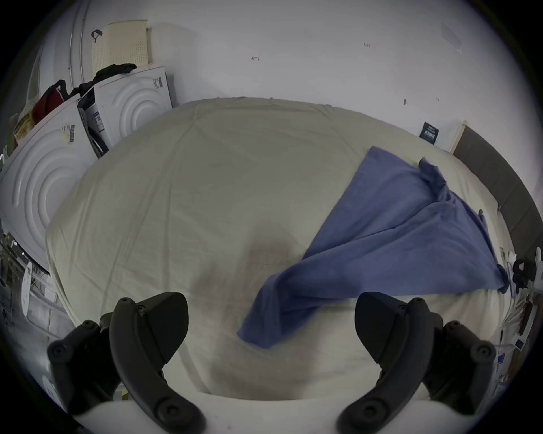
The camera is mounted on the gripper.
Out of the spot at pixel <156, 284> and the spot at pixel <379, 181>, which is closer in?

Closer: the spot at pixel <156, 284>

